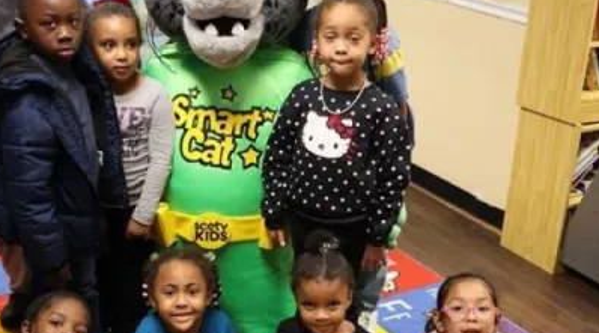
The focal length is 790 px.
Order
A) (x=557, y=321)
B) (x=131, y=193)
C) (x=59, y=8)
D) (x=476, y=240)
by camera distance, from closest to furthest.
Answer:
(x=59, y=8) → (x=131, y=193) → (x=557, y=321) → (x=476, y=240)

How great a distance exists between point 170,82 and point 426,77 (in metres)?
1.93

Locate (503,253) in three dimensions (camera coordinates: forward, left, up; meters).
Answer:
(3.31, -0.83, -0.36)

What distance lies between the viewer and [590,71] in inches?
121

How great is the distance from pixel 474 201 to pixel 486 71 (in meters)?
0.59

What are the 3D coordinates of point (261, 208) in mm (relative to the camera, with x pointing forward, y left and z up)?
(2179, 108, -117)

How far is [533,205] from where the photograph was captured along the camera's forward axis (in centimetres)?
320

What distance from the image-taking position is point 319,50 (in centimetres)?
199

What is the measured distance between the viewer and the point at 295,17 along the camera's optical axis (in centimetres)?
222

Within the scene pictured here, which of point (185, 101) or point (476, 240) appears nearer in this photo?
point (185, 101)

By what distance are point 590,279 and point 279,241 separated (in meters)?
1.48

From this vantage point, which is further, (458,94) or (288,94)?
(458,94)

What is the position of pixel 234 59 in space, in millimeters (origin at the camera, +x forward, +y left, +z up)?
(2113, 177, 288)

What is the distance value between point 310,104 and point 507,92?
1.57 meters

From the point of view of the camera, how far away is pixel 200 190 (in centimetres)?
218

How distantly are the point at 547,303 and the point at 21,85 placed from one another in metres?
2.03

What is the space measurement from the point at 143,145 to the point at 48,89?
38 cm

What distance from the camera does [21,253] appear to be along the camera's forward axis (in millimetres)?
2025

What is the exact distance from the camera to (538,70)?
309 cm

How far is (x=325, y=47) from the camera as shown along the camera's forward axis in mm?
1971

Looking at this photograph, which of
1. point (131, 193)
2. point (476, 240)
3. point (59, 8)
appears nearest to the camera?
point (59, 8)

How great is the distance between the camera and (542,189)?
124 inches

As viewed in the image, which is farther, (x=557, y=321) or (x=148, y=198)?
(x=557, y=321)
